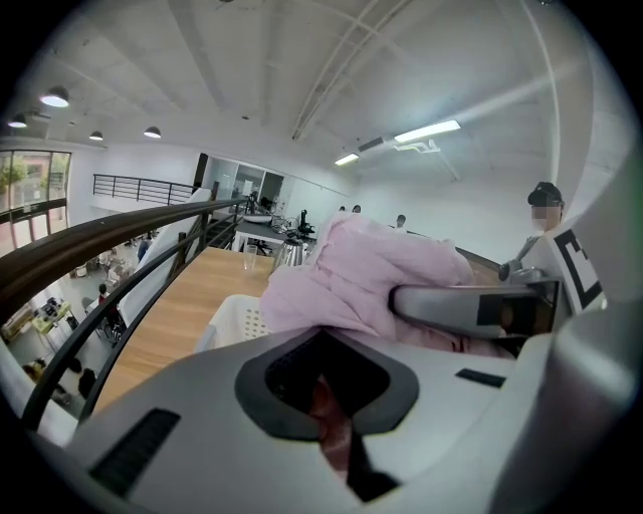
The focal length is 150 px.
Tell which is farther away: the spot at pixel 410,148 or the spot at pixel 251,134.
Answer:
The spot at pixel 251,134
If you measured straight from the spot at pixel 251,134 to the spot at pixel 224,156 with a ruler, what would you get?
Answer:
Approx. 4.0 feet
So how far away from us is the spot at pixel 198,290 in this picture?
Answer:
Approx. 1.6 feet
